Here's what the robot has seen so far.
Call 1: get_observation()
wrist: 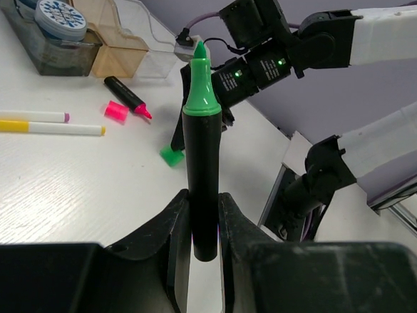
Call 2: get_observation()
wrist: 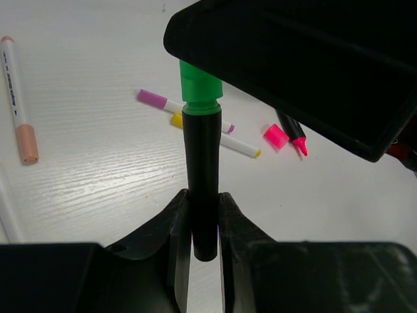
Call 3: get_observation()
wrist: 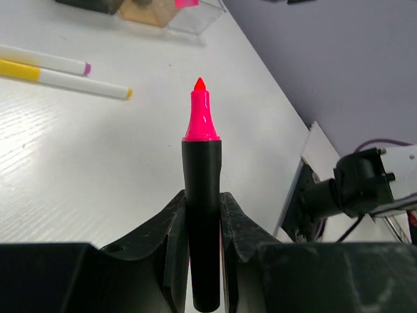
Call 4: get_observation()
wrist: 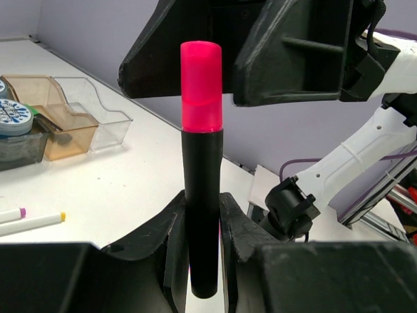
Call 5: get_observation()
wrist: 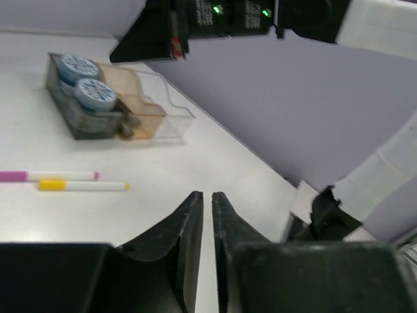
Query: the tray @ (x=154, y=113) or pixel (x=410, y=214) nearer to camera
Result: The tray @ (x=154, y=113).
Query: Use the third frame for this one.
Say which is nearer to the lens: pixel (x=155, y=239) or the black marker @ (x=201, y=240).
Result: Pixel (x=155, y=239).
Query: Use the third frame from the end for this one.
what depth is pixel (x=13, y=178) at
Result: 20.9 centimeters.
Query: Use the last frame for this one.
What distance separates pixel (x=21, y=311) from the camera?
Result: 2.9 centimeters.
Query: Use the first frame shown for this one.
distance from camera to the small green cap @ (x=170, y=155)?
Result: 42.9 centimeters.
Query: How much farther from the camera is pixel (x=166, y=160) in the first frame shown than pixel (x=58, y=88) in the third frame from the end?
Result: 16.6 centimeters.
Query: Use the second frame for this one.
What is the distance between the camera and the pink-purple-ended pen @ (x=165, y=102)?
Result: 31.9 centimeters.
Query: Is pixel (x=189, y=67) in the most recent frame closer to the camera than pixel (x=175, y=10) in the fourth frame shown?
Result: No.
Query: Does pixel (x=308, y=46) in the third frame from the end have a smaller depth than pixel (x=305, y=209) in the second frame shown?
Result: No.
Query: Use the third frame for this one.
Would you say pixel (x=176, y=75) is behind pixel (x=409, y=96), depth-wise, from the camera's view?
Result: No.
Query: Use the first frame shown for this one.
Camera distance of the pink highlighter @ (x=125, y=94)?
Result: 45.6 centimeters.
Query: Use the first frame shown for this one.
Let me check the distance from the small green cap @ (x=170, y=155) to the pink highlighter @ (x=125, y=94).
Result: 12.6 centimeters.
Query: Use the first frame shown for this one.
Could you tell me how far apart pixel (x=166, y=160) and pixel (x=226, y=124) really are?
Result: 10.6 centimeters.
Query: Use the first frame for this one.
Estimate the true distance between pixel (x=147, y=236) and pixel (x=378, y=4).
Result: 70.4 centimeters.
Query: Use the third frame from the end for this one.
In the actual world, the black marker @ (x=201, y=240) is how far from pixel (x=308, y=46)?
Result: 64.3 centimeters.
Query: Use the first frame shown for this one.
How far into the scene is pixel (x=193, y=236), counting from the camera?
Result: 10.2 centimeters.
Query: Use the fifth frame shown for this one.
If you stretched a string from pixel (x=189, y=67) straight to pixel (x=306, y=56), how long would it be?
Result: 33.7 centimeters.
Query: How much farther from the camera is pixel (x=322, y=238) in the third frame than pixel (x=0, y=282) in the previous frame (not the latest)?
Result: 47.4 centimeters.
